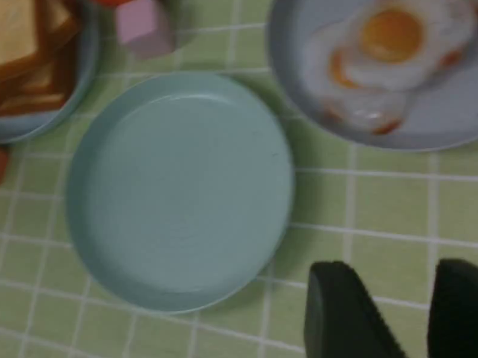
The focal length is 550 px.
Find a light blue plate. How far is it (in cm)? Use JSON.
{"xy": [180, 186], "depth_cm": 41.5}
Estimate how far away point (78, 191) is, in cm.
44.7
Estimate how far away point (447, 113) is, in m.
0.343
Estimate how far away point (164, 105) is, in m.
0.443
